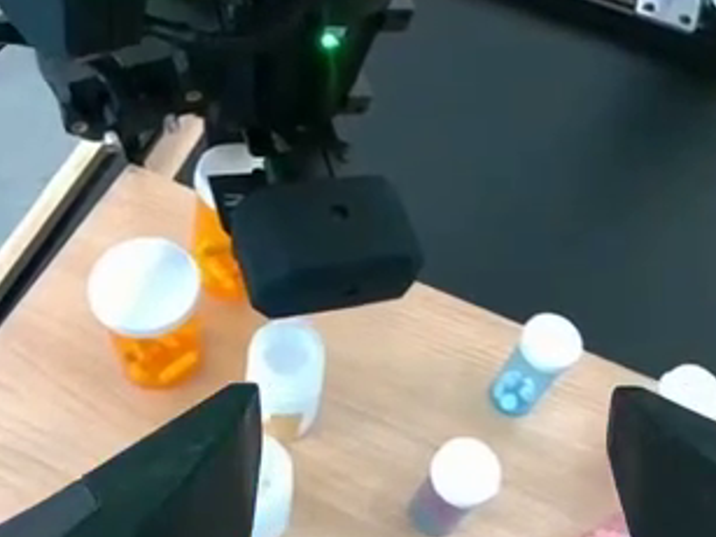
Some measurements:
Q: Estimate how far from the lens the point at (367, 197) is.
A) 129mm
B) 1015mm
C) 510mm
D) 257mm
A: D) 257mm
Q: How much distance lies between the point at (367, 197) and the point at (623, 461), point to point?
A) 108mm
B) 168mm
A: B) 168mm
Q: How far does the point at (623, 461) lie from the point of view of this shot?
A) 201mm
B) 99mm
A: B) 99mm
